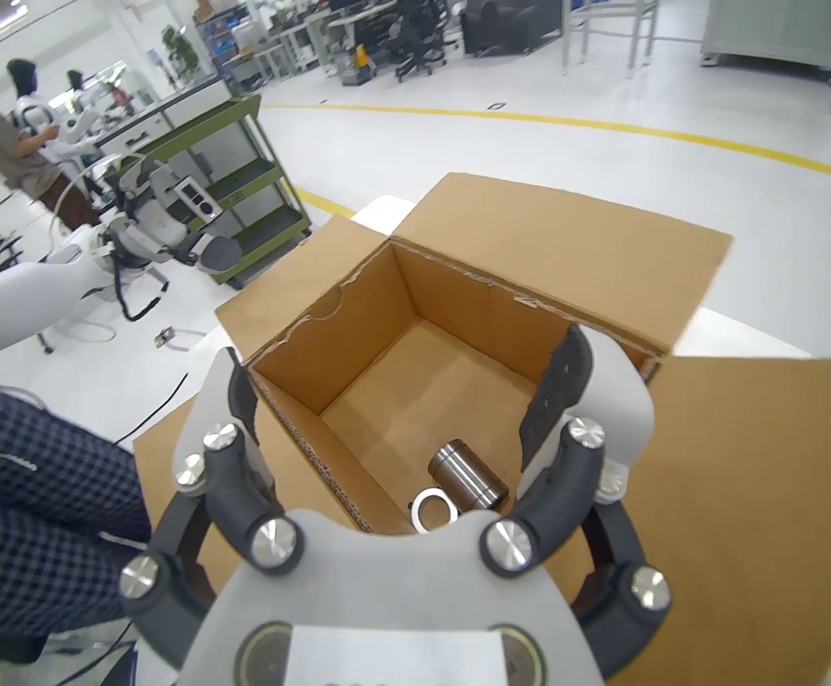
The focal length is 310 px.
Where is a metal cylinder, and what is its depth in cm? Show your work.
Position in the image: (457, 470)
Edge pixels: (438, 451), (494, 509)
Span in the image = √((494 - 438)² + (509 - 451)²) = 81 px
Physical span ≈ 7.4 cm
Distance = focal length · physical span / span in the image = 310 · 7.4 / 81 = 28.3 cm
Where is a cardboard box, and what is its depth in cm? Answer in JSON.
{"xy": [379, 349], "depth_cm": 46.8}
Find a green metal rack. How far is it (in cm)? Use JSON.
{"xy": [287, 222], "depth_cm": 187.3}
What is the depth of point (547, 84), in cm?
251.6
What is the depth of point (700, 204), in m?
1.28
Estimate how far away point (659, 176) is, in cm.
146.4
